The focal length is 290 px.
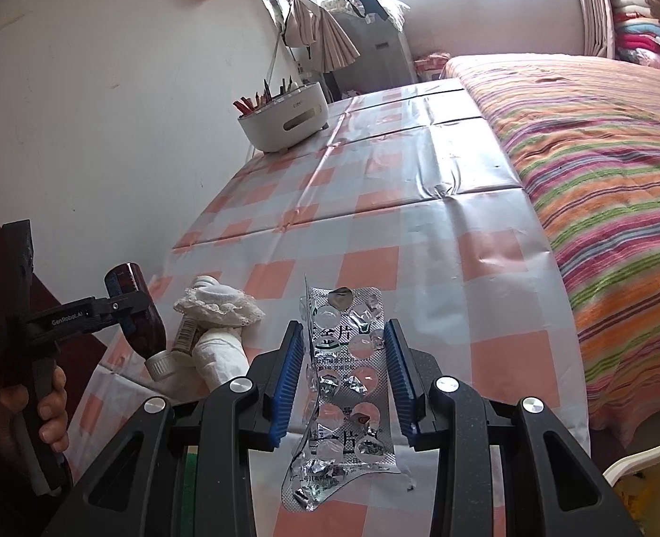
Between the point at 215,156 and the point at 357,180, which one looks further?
the point at 215,156

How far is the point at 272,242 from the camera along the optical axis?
1.202ft

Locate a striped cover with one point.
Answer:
(624, 177)

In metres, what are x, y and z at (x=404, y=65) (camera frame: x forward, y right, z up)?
(1.597, 0.499, 1.391)

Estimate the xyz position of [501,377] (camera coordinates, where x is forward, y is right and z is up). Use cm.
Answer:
(15.1, 10.7, -6.9)

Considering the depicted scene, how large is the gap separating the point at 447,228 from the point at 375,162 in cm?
20.7

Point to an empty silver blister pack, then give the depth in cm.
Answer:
(345, 390), 10.7 cm

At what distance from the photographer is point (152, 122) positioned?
62.8 cm

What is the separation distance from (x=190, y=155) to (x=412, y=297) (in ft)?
2.672

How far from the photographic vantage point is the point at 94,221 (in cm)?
50.3

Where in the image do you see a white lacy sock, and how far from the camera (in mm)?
[219, 309], 241 mm

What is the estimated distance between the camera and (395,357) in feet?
0.320

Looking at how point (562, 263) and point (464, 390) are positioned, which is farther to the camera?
point (562, 263)

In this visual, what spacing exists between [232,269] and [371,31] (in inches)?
74.39

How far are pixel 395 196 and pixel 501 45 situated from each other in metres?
2.499

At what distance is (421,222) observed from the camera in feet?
0.942

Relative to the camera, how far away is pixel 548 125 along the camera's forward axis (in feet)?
1.062

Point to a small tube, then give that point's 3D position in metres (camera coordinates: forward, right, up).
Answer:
(186, 333), at (0.259, -0.142, -0.065)

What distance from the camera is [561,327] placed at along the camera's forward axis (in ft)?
0.495

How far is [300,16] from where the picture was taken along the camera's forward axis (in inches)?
44.37
